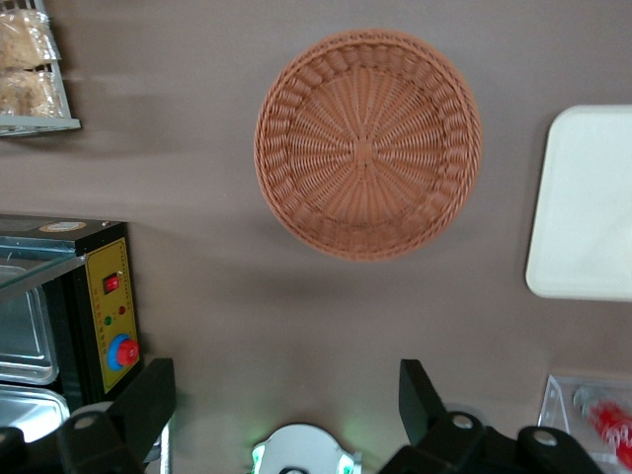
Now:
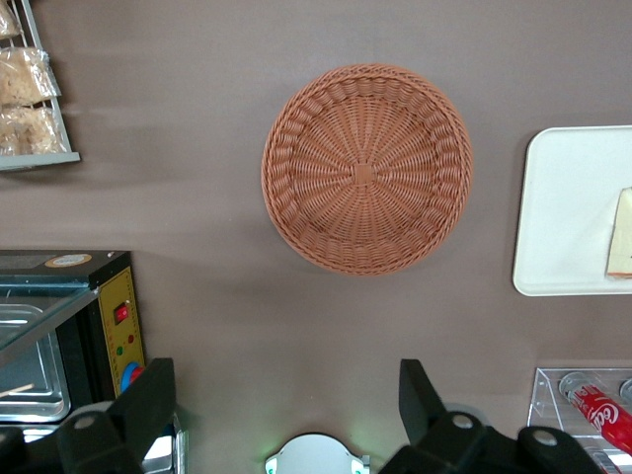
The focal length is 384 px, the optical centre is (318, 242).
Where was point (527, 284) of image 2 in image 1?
[542, 284]
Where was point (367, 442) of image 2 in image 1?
[360, 438]
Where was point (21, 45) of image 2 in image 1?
[23, 7]
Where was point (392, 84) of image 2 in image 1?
[396, 52]
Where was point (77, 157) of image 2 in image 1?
[78, 124]
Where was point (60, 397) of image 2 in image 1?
[50, 362]
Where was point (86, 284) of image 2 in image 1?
[72, 250]
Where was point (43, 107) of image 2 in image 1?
[44, 70]
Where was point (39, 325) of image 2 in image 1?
[15, 283]
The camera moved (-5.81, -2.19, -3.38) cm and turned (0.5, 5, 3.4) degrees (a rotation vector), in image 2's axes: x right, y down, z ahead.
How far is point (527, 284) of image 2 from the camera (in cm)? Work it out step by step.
In image 1: (542, 284)
Lens distortion: small
Without the rotation = (542, 284) rotated by (-0.5, -5, -3.4) degrees = (501, 274)
Disparity in x = 501 − 527 = -26 px
Pixels from centre = 501 − 318 = 183 px
Depth = (focal length × move right − pixels from centre × move ahead) / disparity = (384 × (-5.81) − 183 × (-3.38)) / (-26) = (-2231.04 − (-618.54)) / (-26) = -1612.5 / (-26) = 62.0 cm
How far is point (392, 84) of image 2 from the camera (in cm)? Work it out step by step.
In image 1: (396, 52)
Lens distortion: small
Without the rotation = (396, 52) rotated by (-0.5, -5, -3.4) degrees = (350, 55)
Disparity in x = 350 − 392 = -42 px
Pixels from centre = 350 − 318 = 32 px
Depth = (focal length × move right − pixels from centre × move ahead) / disparity = (384 × (-5.81) − 32 × (-3.38)) / (-42) = (-2231.04 − (-108.16)) / (-42) = -2122.88 / (-42) = 50.5 cm
